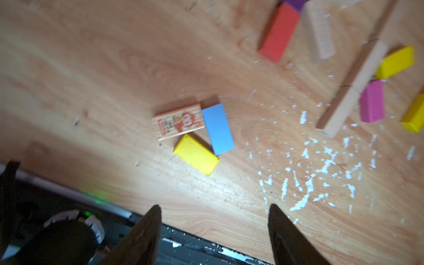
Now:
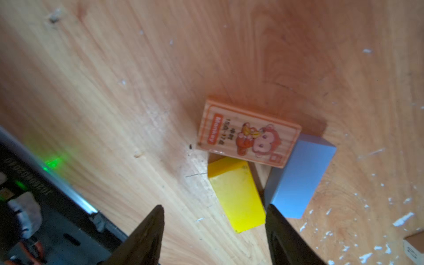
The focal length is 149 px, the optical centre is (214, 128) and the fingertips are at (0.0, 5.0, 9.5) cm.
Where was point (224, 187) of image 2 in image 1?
[184, 153]
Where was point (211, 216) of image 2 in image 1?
[194, 178]
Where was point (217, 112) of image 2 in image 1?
[158, 119]
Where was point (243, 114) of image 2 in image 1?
[170, 113]
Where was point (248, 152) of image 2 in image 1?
[183, 128]
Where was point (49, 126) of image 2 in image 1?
[88, 173]
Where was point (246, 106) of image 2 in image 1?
[172, 109]
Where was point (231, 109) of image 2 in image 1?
[164, 114]
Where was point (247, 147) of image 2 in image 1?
[181, 126]
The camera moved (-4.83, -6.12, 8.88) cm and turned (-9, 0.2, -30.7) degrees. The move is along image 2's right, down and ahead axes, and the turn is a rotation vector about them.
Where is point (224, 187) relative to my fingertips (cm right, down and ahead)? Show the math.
Match in image 1: (184, 153)
Lens distortion: small
With the camera's turn undone = (184, 153) rotated by (9, -0.2, 30.7) degrees = (181, 112)
Disparity in y = 112 − 187 = -75 px
Pixels from centre = 112 − 128 = -16 px
Depth = (focal length × move down − pixels from centre × move ahead) ÷ disparity = (149 × (-6.12) − (-16) × 8.88) ÷ (-75) = (-911.88 − (-142.08)) ÷ (-75) = -769.8 ÷ (-75) = 10.3 cm
Right of the camera ≈ 0.7 cm
Down from the camera ≈ 3.8 cm
From the fingertips = (right, down, depth) − fingertips = (0.7, 3.8, 10.3) − (0.0, 5.0, 9.5) = (0.7, -1.2, 0.8) cm
Between the fingers? maybe
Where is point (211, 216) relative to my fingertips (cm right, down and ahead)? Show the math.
Match in image 1: (194, 178)
Lens distortion: small
With the camera's turn undone = (194, 178) rotated by (9, -0.2, 30.7) degrees = (178, 138)
Disparity in y = 138 − 216 = -78 px
Pixels from centre = 138 − 128 = 10 px
Depth = (focal length × move down − pixels from centre × move ahead) ÷ disparity = (149 × (-6.12) − 10 × 8.88) ÷ (-78) = (-911.88 − 88.8) ÷ (-78) = -1000.68 ÷ (-78) = 12.8 cm
Right of the camera ≈ -0.3 cm
Down from the camera ≈ 7.1 cm
From the fingertips = (right, down, depth) − fingertips = (-0.3, 7.1, 12.8) − (0.0, 5.0, 9.5) = (-0.3, 2.1, 3.3) cm
Between the fingers? no
